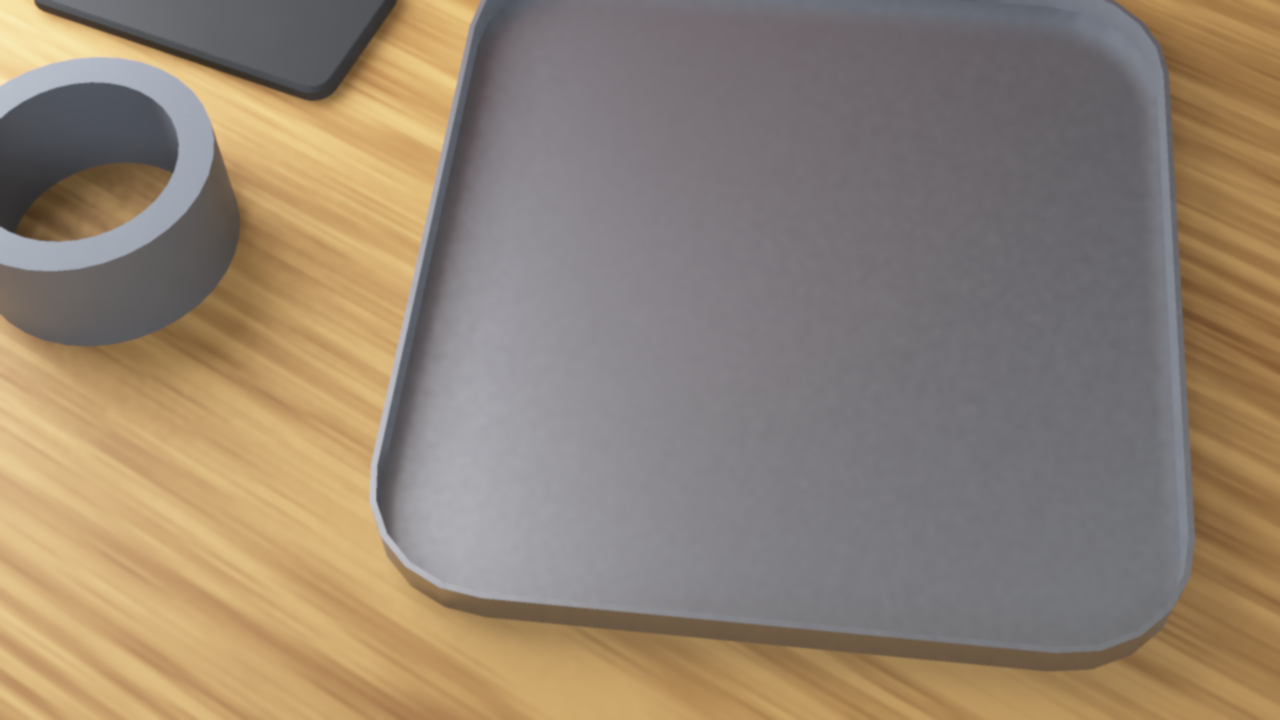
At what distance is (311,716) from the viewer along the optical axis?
0.608 meters

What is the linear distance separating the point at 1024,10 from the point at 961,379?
18.8 centimetres

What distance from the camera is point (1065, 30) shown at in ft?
2.510

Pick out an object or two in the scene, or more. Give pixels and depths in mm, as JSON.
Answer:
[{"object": "tray", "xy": [801, 330], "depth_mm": 685}]

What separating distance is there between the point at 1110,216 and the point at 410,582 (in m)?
0.303

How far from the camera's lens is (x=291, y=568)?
639 millimetres

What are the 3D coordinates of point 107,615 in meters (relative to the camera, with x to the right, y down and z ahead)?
(-0.182, 0.087, 0.630)

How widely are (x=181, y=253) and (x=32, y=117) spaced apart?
0.291 feet

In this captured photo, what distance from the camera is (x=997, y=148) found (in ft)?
2.399

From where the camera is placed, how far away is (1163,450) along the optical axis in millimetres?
654

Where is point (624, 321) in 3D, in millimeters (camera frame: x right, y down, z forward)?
(-6, -14, 689)

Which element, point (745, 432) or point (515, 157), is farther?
point (515, 157)

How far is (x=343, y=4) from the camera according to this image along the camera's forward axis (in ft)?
2.542

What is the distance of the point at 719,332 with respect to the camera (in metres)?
0.686

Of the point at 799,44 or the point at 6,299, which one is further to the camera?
the point at 799,44

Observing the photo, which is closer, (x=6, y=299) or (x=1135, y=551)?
(x=1135, y=551)

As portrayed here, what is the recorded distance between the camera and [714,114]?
744mm

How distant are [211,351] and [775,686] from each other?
0.247 meters
